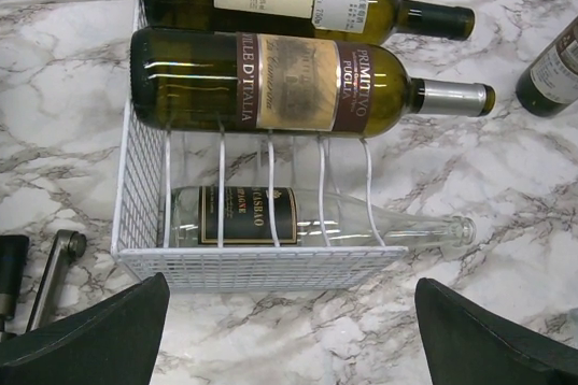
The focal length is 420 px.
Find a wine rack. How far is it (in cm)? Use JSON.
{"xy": [279, 267], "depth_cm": 32.2}
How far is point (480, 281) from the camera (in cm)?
47.0
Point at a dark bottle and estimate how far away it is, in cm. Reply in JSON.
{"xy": [346, 5], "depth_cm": 34.2}
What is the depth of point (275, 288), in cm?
40.8
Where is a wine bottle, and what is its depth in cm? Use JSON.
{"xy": [197, 81], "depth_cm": 28.9}
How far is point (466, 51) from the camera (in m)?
0.577
